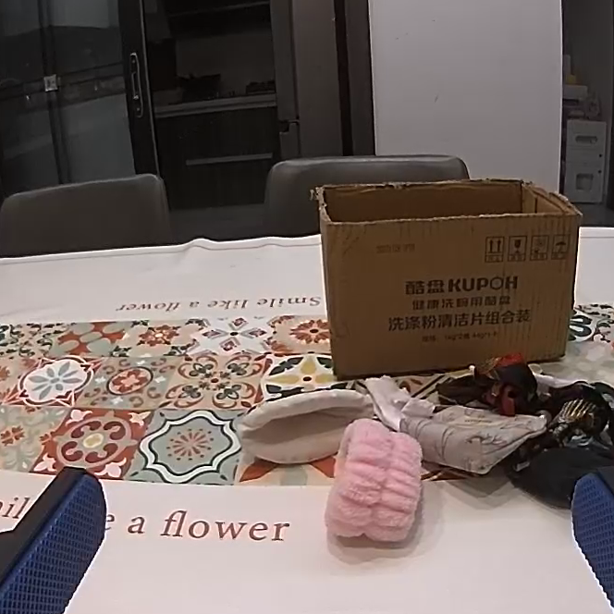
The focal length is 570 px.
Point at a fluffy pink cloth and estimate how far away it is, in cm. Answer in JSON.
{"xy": [378, 463], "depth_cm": 34.3}
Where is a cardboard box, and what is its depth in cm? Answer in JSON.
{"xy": [439, 276], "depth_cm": 48.6}
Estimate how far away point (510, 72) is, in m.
1.553
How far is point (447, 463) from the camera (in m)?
0.385
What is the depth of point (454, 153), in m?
1.671
